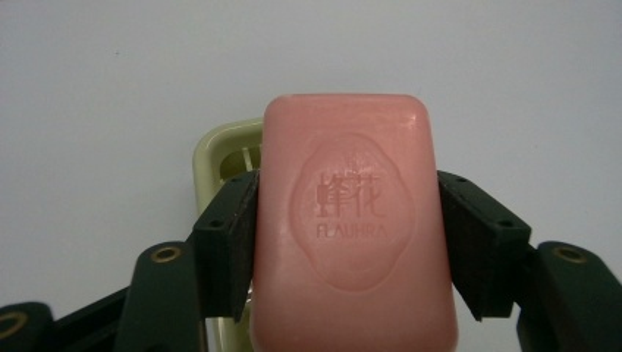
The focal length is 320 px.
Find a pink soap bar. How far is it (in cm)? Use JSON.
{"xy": [352, 280], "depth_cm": 7.0}
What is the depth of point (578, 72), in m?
0.234
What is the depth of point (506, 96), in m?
0.220
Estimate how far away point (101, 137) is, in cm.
19.0
